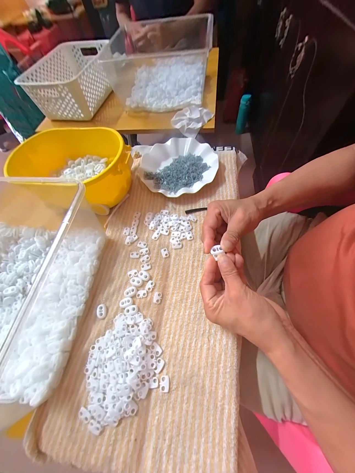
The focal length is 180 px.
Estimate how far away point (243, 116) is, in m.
1.210
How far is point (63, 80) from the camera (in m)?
0.570
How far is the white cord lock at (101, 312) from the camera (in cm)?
29.8
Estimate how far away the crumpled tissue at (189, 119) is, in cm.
54.4
